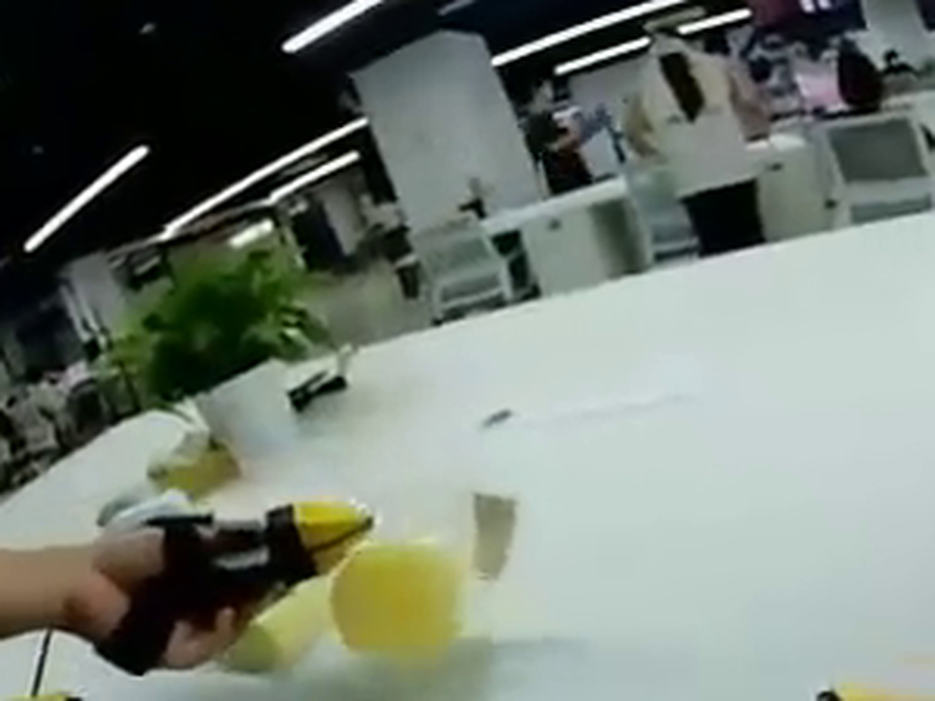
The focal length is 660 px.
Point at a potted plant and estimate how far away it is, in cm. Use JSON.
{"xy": [210, 347], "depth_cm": 90.9}
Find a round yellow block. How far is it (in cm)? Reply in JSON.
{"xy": [397, 590], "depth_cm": 37.2}
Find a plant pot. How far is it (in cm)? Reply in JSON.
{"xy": [250, 419], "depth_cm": 96.5}
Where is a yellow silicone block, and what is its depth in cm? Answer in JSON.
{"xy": [278, 637], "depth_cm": 45.3}
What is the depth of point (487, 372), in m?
0.952
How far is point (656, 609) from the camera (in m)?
0.366
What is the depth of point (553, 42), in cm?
544.6
